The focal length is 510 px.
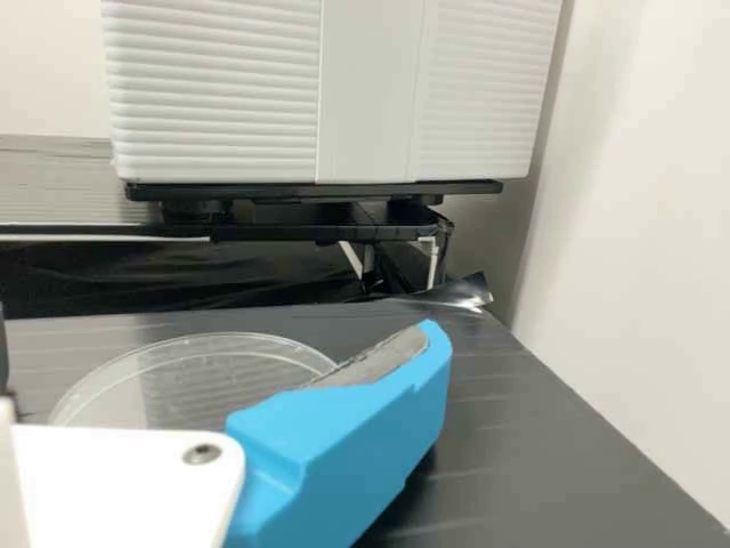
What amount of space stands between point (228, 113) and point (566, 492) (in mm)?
279

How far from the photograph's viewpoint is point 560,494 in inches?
5.93

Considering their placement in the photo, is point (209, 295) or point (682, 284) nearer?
point (682, 284)

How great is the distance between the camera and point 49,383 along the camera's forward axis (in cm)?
18.4

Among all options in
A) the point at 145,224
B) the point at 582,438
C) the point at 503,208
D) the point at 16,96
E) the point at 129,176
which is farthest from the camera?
the point at 16,96

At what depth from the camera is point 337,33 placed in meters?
0.33

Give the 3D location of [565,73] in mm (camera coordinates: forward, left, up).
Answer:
(402, -156, 155)

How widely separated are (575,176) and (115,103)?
0.33m

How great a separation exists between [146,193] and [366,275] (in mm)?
365

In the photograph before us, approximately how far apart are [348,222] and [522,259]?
0.565ft

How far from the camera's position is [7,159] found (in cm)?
63.6

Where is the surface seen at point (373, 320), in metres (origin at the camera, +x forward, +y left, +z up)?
(0.246, -0.004, -0.022)

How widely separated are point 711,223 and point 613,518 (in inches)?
9.26

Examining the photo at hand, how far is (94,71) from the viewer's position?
0.90 m

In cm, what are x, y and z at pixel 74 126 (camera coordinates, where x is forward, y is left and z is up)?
(92.7, 51.9, 26.4)

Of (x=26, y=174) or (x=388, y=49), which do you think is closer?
(x=388, y=49)

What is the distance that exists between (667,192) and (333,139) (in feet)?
0.73

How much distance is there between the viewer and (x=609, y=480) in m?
0.16

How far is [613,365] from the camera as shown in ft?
1.28

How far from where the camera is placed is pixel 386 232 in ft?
1.40

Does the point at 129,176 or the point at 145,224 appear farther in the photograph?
the point at 145,224

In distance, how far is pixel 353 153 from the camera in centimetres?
35.9

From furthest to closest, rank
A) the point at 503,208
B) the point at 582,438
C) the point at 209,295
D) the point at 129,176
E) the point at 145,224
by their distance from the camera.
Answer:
the point at 209,295, the point at 503,208, the point at 145,224, the point at 129,176, the point at 582,438
